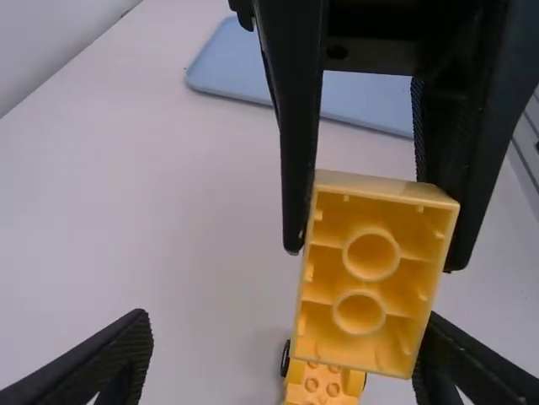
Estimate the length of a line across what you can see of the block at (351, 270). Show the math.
Physical size ≈ 3.2 cm
Opposite edges: (303, 263), (437, 284)
Size in the image = √((437 - 303)² + (284 - 263)²) = 136 px
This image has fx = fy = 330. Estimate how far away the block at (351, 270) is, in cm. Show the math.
Distance from the camera = focal length · physical size / size in the image = 330 · 3.2 / 136 = 7.8 cm
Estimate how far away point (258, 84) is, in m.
0.504
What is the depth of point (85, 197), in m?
0.335
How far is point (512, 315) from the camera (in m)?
0.318
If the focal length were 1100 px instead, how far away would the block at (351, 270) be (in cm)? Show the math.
Distance from the camera = focal length · physical size / size in the image = 1100 · 3.2 / 136 = 25.9 cm
